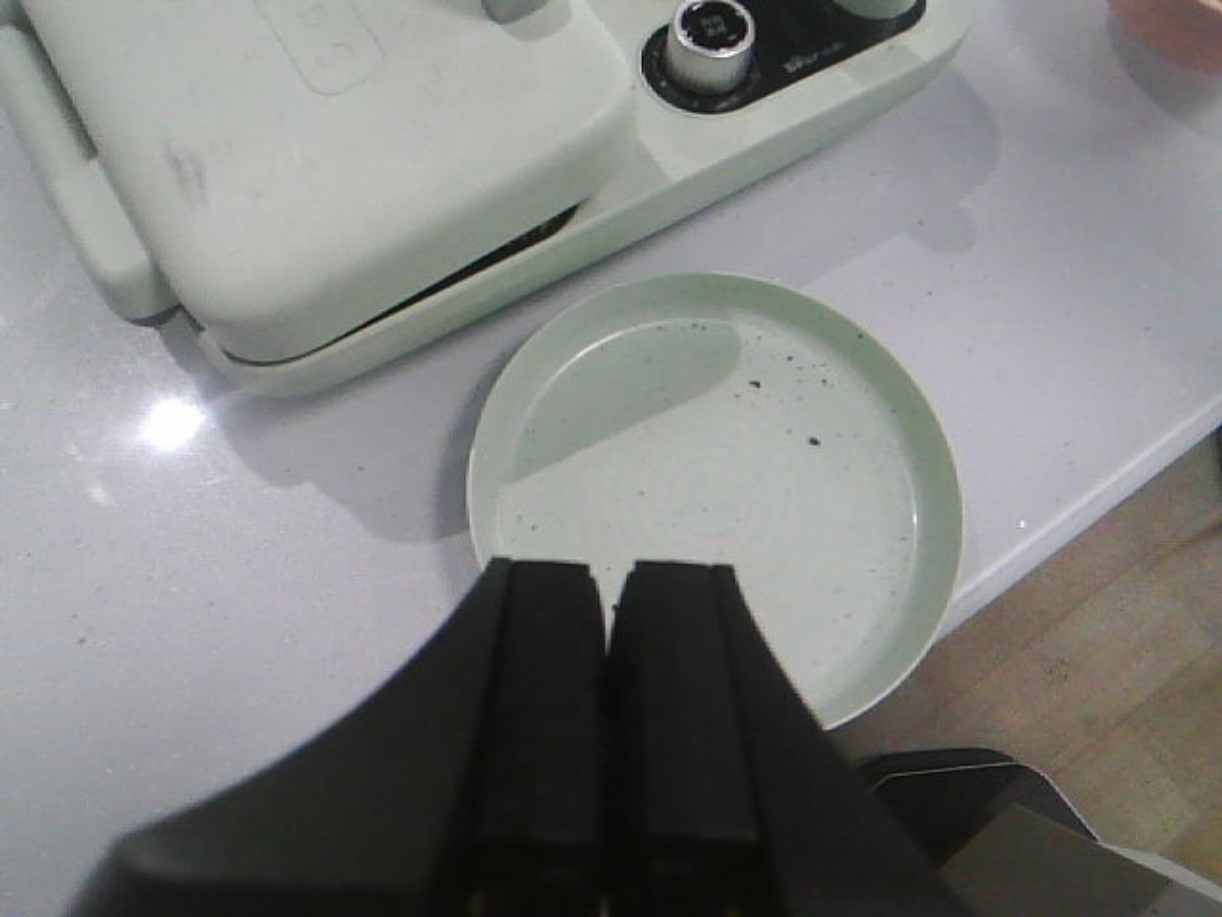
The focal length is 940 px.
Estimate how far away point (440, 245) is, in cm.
30.5
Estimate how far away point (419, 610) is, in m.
0.344
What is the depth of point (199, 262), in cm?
28.7
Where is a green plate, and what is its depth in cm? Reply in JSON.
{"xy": [707, 419], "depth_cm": 37.8}
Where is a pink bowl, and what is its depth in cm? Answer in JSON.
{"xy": [1190, 37], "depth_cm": 43.6}
